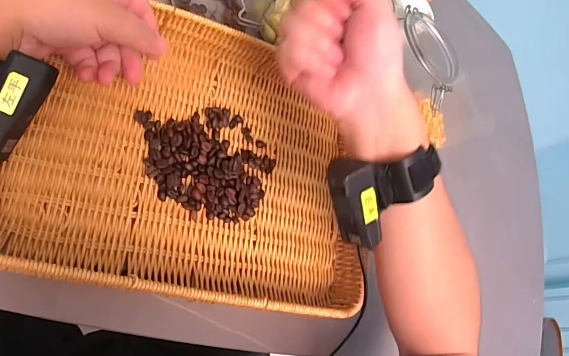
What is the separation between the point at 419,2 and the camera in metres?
0.59

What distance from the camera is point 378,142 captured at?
30.5cm

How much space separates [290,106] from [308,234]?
0.456ft

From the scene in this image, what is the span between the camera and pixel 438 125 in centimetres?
60.5

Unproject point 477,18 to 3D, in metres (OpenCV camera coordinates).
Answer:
(0.553, -0.445, 1.005)

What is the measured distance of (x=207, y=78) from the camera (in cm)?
39.9

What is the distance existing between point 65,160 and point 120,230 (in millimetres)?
72

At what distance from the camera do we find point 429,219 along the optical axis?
31.0 centimetres

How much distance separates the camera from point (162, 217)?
333 millimetres

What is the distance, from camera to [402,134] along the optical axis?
0.30 m

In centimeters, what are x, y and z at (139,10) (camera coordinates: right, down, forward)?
(-10.2, -13.2, 28.8)

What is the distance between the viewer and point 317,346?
402mm

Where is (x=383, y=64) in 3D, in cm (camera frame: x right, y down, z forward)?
(7.3, -8.1, 28.4)

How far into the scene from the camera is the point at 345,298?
408 millimetres
